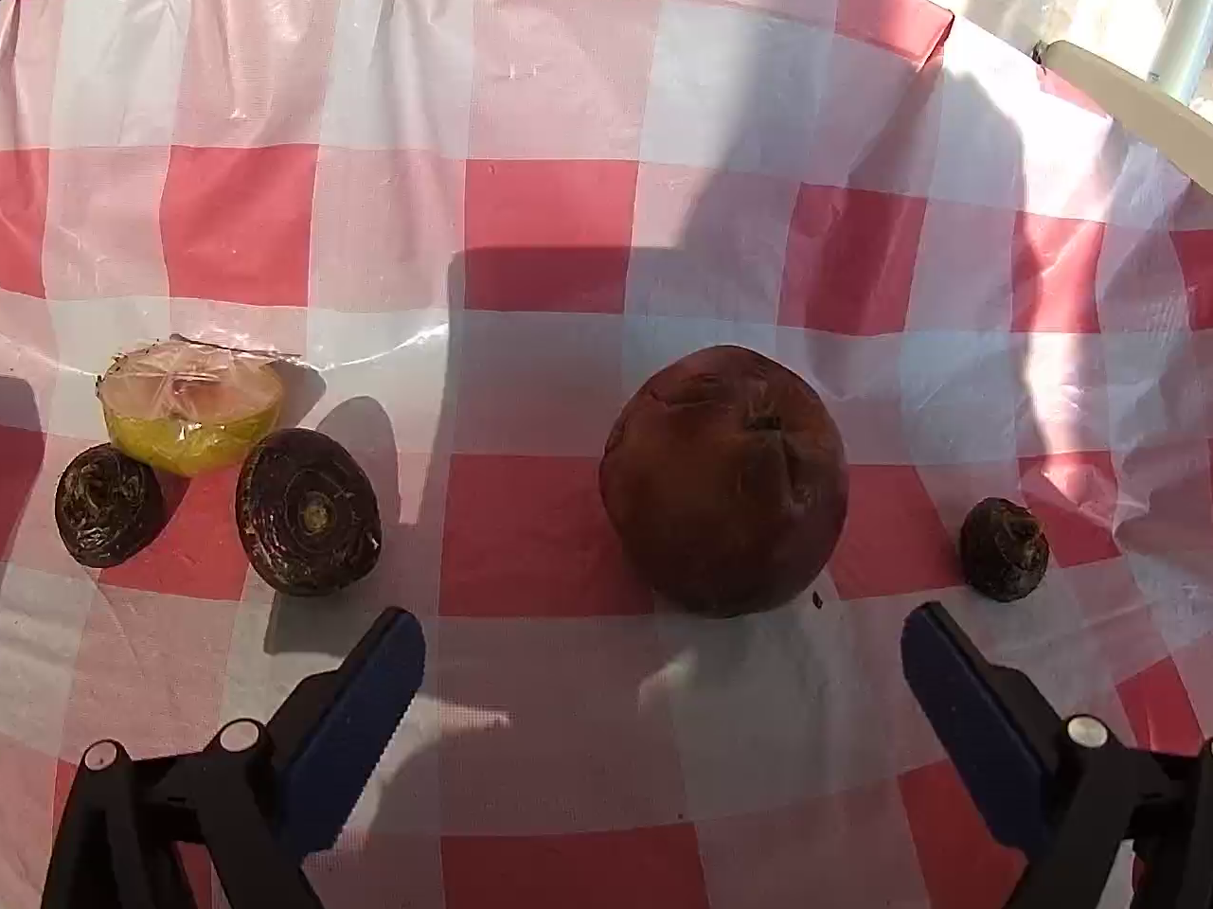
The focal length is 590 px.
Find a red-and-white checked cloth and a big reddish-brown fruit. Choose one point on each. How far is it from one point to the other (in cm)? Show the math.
Red-and-white checked cloth: pixel (574, 111), depth ≈ 15.4 cm
Big reddish-brown fruit: pixel (725, 480), depth ≈ 12.1 cm
Gap in the image plane ≈ 11.5 cm
Depth gap = 15.4 − 12.1 = 3.3 cm
Distance = √(gap in the image plane² + depth gap²) = √(11.5² + 3.3²) = 12.0 cm
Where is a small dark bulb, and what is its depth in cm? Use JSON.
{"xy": [1005, 548], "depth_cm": 17.0}
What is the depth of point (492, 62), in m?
0.136
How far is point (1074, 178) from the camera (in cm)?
19.1
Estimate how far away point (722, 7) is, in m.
0.140
